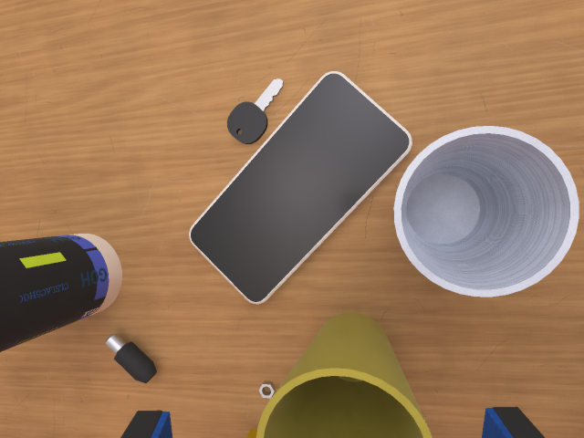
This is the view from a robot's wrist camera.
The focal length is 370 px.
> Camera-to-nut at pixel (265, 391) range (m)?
0.258 meters
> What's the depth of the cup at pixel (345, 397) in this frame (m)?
0.226 meters
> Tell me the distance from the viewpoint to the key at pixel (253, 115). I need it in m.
0.249 meters
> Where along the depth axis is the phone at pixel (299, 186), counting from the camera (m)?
0.240 meters
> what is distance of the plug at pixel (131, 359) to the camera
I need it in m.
0.263 meters
